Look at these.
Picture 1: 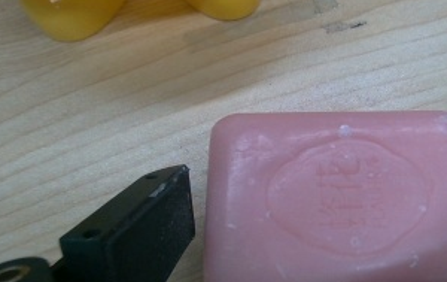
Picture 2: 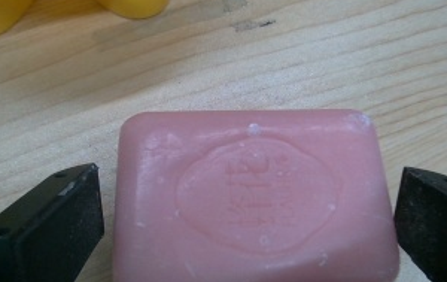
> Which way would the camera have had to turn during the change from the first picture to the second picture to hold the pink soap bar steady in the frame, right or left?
left
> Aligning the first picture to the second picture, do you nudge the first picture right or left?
left
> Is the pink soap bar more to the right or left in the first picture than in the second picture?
right
